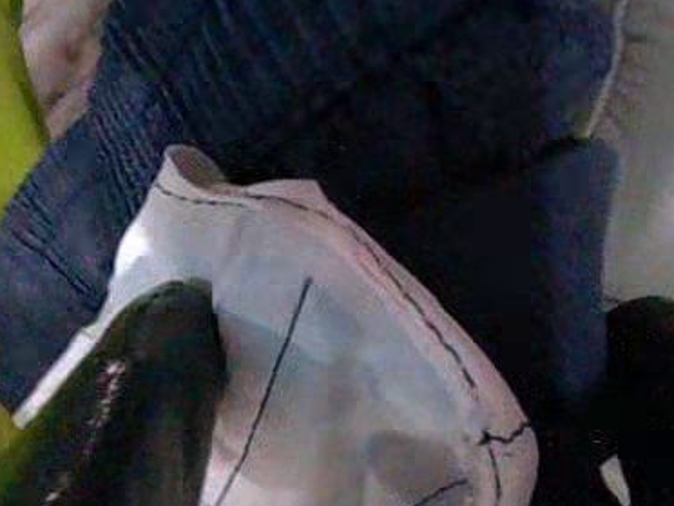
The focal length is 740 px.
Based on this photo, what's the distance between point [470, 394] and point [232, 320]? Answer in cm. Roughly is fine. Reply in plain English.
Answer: The vector from point [470, 394] to point [232, 320] has a length of 4 cm.
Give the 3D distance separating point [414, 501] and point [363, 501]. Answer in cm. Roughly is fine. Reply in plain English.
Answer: Going straight from point [414, 501] to point [363, 501] covers 1 cm.
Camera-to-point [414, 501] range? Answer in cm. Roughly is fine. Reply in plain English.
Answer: The z-distance from the camera to point [414, 501] is 9 cm.
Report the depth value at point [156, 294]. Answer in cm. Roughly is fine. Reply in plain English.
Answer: Point [156, 294] has a depth from the camera of 9 cm.
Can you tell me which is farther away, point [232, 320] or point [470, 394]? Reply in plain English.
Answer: Of the pair point [232, 320] and point [470, 394], the one farther out is point [232, 320].
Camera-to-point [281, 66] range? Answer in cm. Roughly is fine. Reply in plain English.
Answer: The depth at point [281, 66] is 10 cm.
